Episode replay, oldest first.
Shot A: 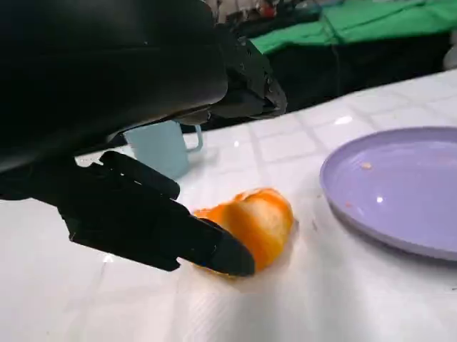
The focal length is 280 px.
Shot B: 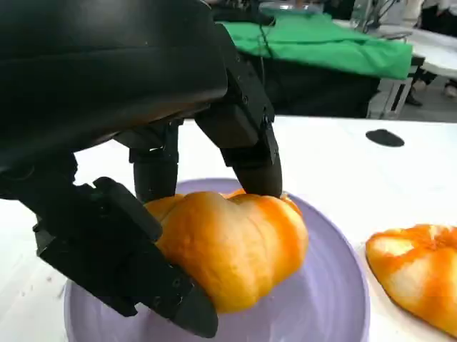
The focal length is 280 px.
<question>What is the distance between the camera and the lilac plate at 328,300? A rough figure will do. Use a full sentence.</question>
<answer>Along the camera's viewing axis, the lilac plate at 328,300 is 193 millimeters out.</answer>
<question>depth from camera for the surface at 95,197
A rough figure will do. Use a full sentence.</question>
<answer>By my estimate, the surface at 95,197 is 78 millimeters from the camera.</answer>
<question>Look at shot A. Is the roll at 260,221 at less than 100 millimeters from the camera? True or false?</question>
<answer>False</answer>
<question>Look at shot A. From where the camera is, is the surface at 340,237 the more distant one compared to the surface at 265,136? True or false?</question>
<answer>False</answer>
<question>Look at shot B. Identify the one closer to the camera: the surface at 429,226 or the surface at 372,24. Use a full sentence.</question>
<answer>Looking at the surface at 429,226 and the surface at 372,24, what sits nearer the lens is the surface at 429,226.</answer>
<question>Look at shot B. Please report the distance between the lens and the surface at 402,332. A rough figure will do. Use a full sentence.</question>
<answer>The surface at 402,332 sits 183 millimeters from the camera.</answer>
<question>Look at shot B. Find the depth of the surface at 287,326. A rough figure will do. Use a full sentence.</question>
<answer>Seen from the camera, the surface at 287,326 lies at a depth of 181 millimeters.</answer>
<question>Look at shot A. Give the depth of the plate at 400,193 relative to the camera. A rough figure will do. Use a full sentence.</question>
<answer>The estimated depth of the plate at 400,193 from the camera is 274 millimeters.</answer>
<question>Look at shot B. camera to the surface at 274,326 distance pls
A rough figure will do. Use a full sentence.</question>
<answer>From where the picture was taken, the surface at 274,326 is about 181 millimeters away.</answer>
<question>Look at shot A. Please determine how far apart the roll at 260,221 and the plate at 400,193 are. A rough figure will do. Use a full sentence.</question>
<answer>The estimated distance from the plate at 400,193 to the roll at 260,221 is 149 millimeters.</answer>
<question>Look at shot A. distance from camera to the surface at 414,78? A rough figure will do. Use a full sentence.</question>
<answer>The range from the camera to the surface at 414,78 is 703 millimeters.</answer>
